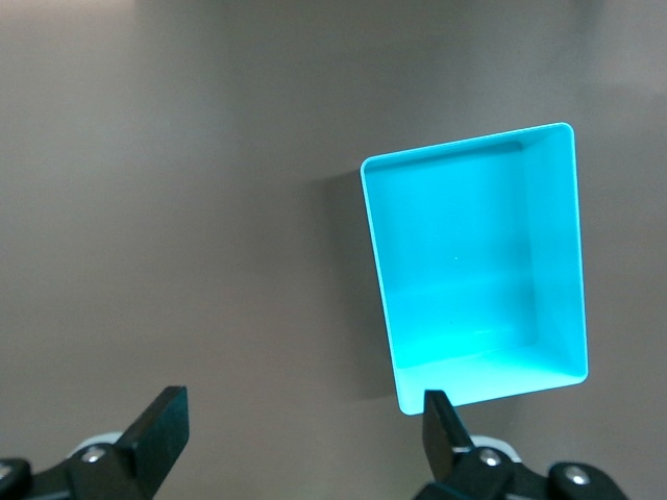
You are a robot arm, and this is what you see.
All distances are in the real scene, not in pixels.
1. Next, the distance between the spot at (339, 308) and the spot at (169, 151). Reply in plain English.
Best guess: 29.3 centimetres.
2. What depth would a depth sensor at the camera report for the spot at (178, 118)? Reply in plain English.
The spot at (178, 118) sits about 48.6 centimetres away.
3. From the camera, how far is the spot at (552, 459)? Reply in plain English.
Around 58.7 centimetres.
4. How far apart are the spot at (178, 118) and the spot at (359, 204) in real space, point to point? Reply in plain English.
24.4 centimetres or so.
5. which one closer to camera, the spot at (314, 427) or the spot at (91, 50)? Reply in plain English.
Pretty sure it's the spot at (91, 50).
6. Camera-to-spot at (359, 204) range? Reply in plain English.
Close to 51.7 centimetres.
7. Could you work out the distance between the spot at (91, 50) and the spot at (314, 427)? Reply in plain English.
Roughly 55.9 centimetres.
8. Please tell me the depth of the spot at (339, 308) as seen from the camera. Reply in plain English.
It's about 54.1 centimetres away.
